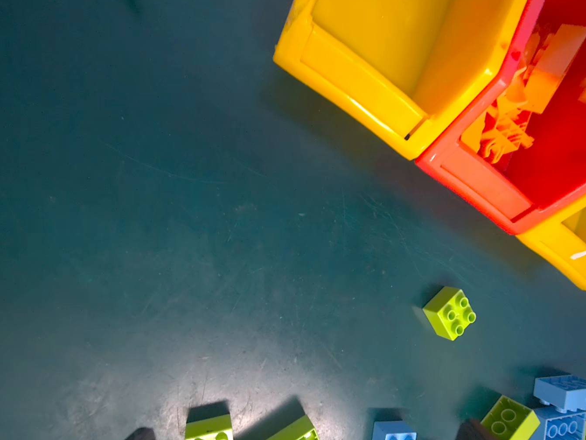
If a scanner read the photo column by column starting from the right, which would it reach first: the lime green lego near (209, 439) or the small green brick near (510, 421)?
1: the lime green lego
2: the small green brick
2: the small green brick
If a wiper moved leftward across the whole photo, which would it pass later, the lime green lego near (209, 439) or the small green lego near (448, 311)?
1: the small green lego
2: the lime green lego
2: the lime green lego
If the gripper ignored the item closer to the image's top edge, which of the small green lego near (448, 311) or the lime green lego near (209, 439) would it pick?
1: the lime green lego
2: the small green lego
1: the lime green lego
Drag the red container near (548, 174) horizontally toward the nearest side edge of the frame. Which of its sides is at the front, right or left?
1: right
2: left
1: right
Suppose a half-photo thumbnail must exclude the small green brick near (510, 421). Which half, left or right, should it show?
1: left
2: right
1: left
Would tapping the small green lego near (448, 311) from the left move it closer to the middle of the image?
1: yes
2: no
2: no
